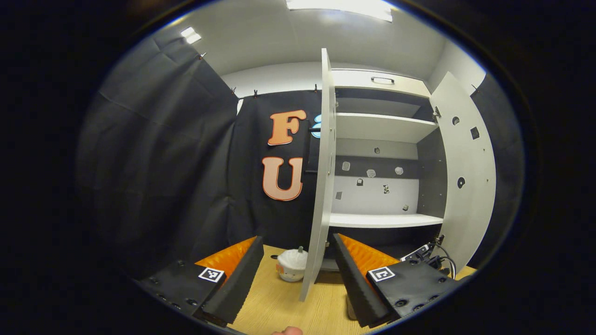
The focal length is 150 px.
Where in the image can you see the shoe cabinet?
(382, 218)

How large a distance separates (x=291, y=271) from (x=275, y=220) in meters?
0.590

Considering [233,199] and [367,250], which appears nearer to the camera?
[367,250]

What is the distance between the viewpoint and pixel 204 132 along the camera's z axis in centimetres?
81.9

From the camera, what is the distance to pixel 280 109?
120.4 centimetres

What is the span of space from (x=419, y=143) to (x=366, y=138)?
34.2 centimetres

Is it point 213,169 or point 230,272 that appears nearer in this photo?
point 230,272

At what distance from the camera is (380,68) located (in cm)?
137.5

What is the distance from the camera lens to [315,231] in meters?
0.250

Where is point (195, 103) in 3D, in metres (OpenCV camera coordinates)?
(-0.647, -0.475, 0.694)

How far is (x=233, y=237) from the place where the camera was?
98.3 cm

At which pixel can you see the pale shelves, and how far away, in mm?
(379,126), 593 mm

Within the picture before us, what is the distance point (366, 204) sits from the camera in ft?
2.408

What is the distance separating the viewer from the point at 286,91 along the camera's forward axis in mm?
1269

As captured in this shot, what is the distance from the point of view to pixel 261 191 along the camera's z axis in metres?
1.112

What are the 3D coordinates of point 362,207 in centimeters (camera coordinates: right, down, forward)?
(35.8, 23.7, 73.6)

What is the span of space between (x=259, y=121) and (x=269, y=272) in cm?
127.1

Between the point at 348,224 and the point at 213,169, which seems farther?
the point at 213,169

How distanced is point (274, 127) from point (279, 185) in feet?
1.755
